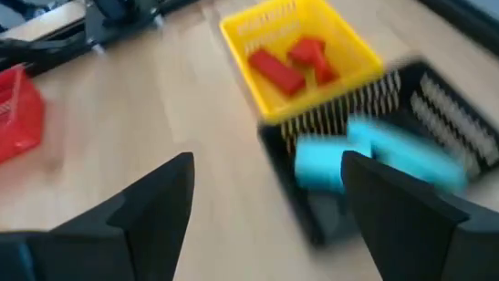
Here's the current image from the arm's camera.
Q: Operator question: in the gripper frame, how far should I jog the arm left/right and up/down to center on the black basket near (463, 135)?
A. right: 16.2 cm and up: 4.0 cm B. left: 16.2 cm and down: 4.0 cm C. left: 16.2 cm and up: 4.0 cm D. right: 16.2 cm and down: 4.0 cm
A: D
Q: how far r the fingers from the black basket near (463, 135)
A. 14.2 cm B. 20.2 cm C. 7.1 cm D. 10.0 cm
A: B
